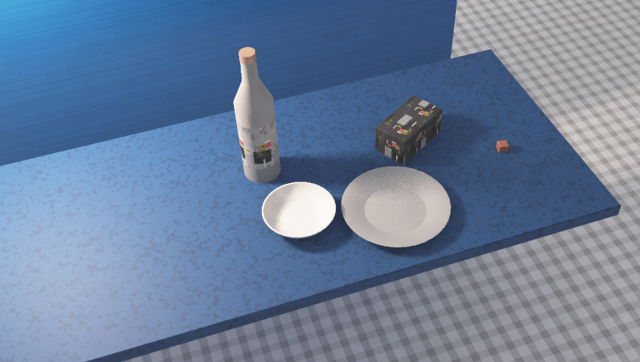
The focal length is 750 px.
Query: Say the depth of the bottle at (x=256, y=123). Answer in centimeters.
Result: 141 cm
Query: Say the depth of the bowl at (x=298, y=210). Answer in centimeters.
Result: 147 cm
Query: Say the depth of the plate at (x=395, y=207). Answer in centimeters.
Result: 147 cm
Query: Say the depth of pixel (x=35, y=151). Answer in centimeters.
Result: 186 cm
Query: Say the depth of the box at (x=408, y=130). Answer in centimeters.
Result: 153 cm
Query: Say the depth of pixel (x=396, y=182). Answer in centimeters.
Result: 151 cm
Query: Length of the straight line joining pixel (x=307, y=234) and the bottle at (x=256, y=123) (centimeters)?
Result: 23 cm
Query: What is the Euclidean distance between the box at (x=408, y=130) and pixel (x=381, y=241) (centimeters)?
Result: 27 cm
